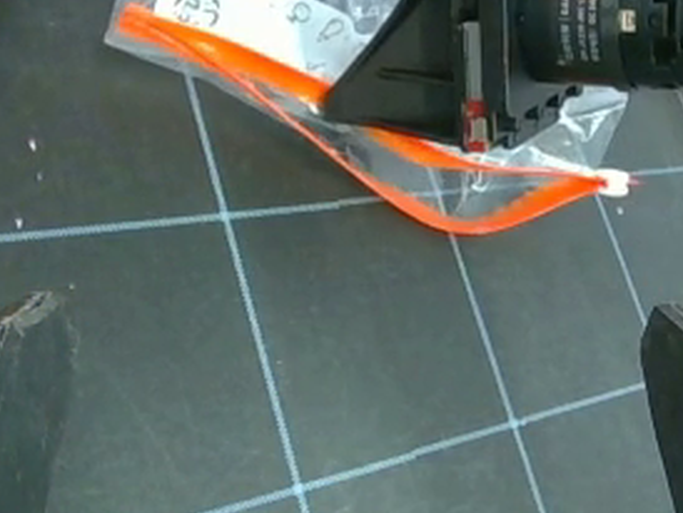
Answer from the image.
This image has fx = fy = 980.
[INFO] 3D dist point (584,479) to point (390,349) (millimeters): 109
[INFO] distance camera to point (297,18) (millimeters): 437
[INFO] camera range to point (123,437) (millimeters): 337
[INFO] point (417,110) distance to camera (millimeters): 394
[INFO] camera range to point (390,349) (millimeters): 404
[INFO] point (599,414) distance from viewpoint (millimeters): 448
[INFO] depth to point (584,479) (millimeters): 431
